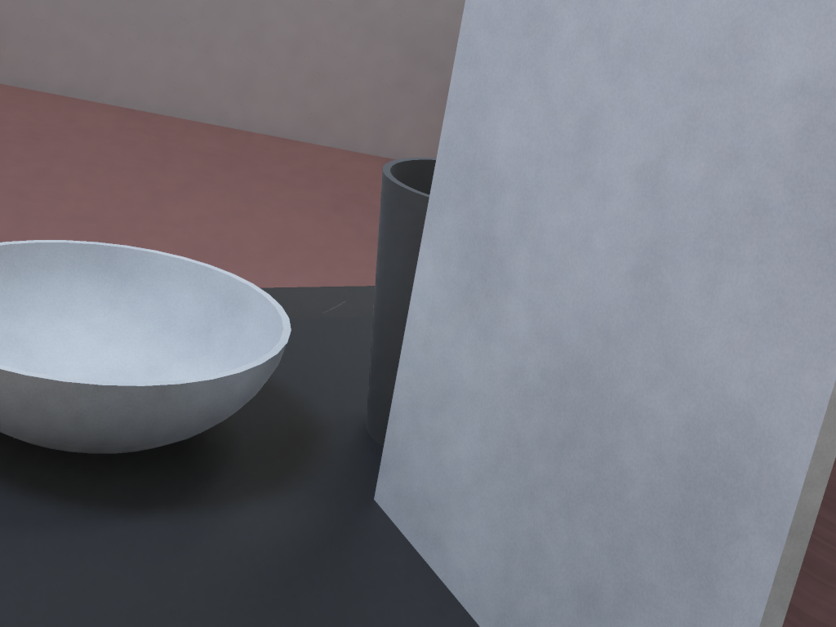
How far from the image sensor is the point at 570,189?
370 millimetres

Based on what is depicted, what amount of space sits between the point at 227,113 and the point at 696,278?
3.67 metres

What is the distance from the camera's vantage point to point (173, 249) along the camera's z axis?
109.29 inches

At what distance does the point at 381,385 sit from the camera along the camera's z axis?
519 mm

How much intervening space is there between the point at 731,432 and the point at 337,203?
305.0 centimetres

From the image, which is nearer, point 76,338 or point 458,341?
point 458,341

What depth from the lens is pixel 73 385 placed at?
42.6 cm

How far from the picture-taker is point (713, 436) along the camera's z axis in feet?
1.04

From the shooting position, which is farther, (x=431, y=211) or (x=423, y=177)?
(x=423, y=177)

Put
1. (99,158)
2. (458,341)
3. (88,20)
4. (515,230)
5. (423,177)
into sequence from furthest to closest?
(88,20) → (99,158) → (423,177) → (458,341) → (515,230)

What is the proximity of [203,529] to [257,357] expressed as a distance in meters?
0.10

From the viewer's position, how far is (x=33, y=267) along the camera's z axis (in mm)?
546

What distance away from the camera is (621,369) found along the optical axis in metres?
0.35

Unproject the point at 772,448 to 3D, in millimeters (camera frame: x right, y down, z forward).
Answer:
(82, 31, 300)

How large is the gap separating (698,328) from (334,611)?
158mm

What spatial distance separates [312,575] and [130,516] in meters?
0.07

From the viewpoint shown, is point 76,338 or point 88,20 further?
point 88,20

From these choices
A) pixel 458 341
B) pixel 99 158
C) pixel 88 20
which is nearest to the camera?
pixel 458 341

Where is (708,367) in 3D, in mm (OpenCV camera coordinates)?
(71, 13, 319)

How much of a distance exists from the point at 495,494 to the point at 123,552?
122 millimetres

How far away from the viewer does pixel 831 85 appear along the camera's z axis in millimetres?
283

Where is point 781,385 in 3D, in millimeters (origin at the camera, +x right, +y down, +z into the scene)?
(83, 16, 297)

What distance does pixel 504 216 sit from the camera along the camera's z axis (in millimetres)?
401
